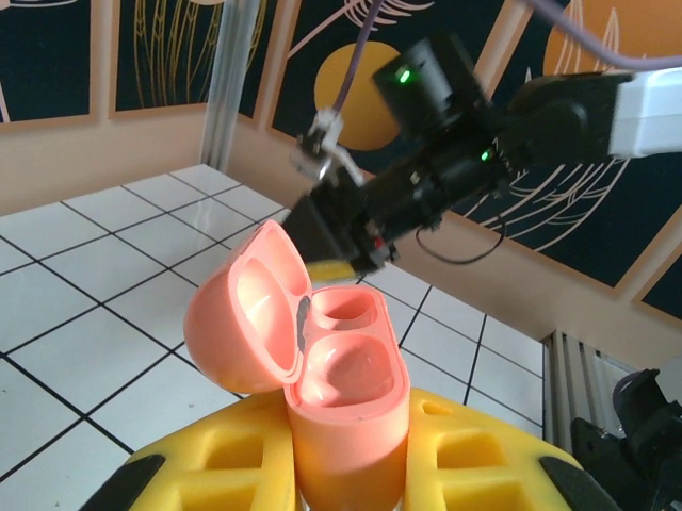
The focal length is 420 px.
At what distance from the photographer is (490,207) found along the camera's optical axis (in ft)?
2.304

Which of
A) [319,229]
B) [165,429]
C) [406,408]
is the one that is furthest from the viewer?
[165,429]

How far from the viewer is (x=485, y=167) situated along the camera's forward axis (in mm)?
321

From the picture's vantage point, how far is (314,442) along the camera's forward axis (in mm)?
66

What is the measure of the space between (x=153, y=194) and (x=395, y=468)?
69.3 centimetres

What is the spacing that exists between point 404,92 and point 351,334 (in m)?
0.270

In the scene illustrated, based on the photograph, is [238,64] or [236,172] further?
[236,172]

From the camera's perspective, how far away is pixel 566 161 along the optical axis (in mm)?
288

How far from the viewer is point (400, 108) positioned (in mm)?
321

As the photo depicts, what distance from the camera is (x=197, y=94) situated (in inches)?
29.87

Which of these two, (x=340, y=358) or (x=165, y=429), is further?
(x=165, y=429)

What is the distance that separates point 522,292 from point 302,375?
73.4 cm

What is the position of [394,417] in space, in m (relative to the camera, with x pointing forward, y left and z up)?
(0.066, -0.009, -0.025)

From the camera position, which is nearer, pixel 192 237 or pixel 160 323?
pixel 160 323

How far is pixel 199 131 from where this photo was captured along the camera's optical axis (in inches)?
31.90

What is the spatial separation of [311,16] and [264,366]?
0.763 metres

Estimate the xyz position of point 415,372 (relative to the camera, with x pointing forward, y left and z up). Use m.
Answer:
(0.527, -0.095, -0.143)

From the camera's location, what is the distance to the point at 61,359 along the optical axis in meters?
0.387

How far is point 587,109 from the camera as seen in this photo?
0.275 m

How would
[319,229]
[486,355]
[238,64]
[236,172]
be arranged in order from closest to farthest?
[319,229], [486,355], [238,64], [236,172]

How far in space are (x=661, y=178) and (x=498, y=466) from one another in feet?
2.304

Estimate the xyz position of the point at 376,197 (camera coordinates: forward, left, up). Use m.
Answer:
(0.329, -0.029, 0.047)

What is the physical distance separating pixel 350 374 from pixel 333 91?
72.6 centimetres
